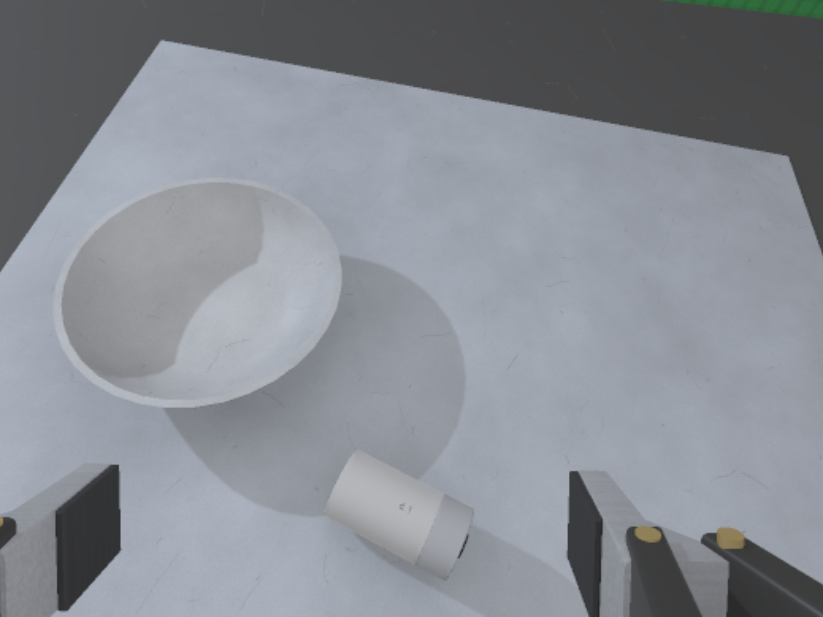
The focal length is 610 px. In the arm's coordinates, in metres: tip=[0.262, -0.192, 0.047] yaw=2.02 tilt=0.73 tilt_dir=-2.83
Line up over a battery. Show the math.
Battery: pixel (400, 514)
Spot straight below the gripper: (340, 580)
Offset right in the picture: about 0.019 m
Offset up in the picture: about 0.017 m
Picture right, in the arm's axes = (cos(yaw), sin(yaw)) = (cos(2.02), sin(2.02)) = (-0.434, 0.901)
Picture up, in the arm's axes = (-sin(yaw), cos(yaw)) = (-0.901, -0.434)
Move = offset right * picture right + offset up * picture up = 0.019 * (-0.434, 0.901) + 0.017 * (-0.901, -0.434) = (-0.024, 0.010) m
Target = tip + move = (0.262, -0.192) + (-0.024, 0.010) = (0.238, -0.182) m
Length of the move = sqrt((-0.024)^2 + 0.010^2) = 0.026 m
Lined up before the move (within 0.02 m)? 0.026 >= 0.02, so no
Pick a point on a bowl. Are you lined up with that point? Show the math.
Bowl: pixel (197, 292)
Spot straight below the gripper: (340, 580)
Offset right in the picture: about -0.078 m
Offset up in the picture: about 0.115 m
Picture right, in the arm's axes = (cos(yaw), sin(yaw)) = (cos(2.02), sin(2.02)) = (-0.434, 0.901)
Picture up, in the arm's axes = (-sin(yaw), cos(yaw)) = (-0.901, -0.434)
Move = offset right * picture right + offset up * picture up = -0.078 * (-0.434, 0.901) + 0.115 * (-0.901, -0.434) = (-0.070, -0.120) m
Target = tip + move = (0.262, -0.192) + (-0.070, -0.120) = (0.192, -0.312) m
Length of the move = sqrt((-0.070)^2 + (-0.120)^2) = 0.139 m
Lined up (within 0.02 m)? 0.139 >= 0.02, so no
